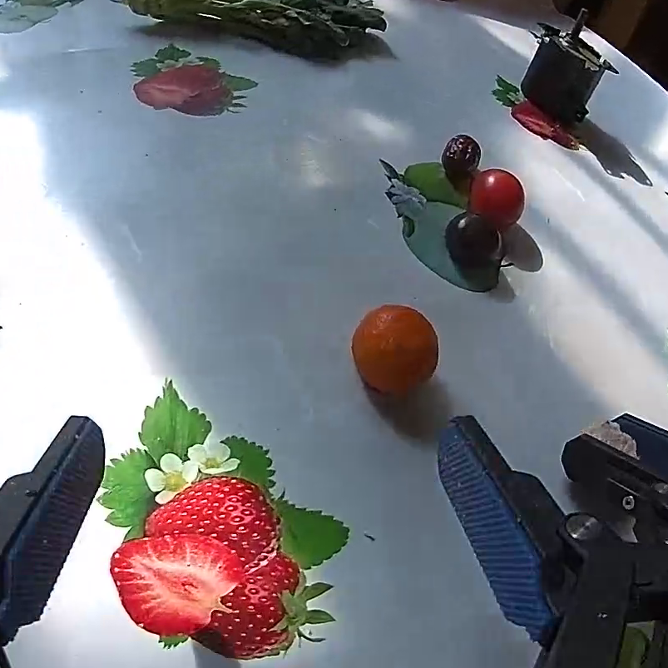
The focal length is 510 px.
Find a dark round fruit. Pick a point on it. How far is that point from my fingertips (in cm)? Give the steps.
Where the fingertips would meet: pixel (271, 416), depth ≈ 13.1 cm
Dark round fruit: pixel (471, 239), depth ≈ 21.9 cm
Ahead = object depth - fingertip depth = 21.9 - 13.1 = 8.8 cm
Right of the fingertips ≈ 9.0 cm
Down from the fingertips ≈ -5.5 cm
Total distance = √(ahead² + right² + down²) = √(8.8² + 9.0² + (-5.5)²) = 13.7 cm
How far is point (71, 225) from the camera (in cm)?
21.0
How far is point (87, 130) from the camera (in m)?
0.25
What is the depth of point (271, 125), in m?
0.27
